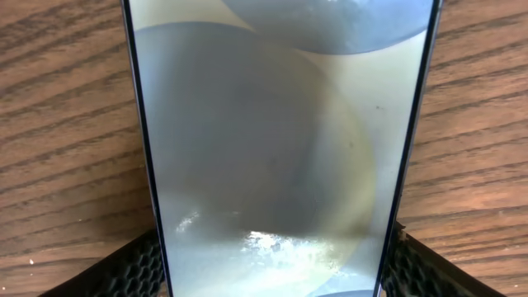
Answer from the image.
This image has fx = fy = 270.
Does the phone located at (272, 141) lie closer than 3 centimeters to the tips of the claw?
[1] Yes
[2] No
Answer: 2
